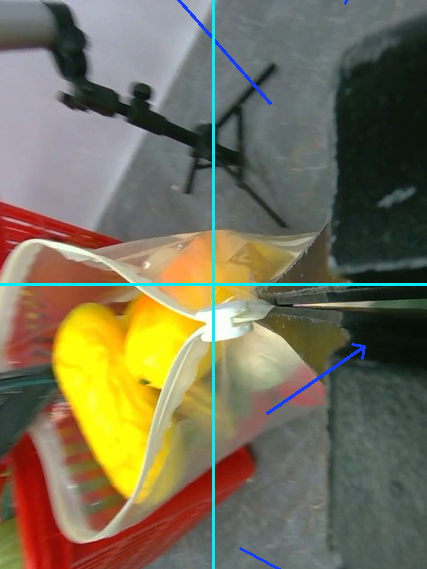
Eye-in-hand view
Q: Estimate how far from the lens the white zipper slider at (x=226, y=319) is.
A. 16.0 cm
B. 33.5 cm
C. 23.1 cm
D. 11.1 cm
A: D.
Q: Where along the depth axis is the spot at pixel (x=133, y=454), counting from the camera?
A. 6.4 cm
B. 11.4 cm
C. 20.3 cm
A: C.
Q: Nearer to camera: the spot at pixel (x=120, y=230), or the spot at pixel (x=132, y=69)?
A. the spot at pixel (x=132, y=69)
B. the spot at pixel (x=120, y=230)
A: A.
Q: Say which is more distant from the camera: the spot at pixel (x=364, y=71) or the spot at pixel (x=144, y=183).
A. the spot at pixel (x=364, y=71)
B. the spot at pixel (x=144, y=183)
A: B.
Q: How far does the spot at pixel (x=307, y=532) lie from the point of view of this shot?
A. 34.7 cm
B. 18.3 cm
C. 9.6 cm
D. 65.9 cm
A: A.
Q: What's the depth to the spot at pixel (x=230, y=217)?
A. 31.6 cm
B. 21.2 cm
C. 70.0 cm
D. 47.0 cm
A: D.
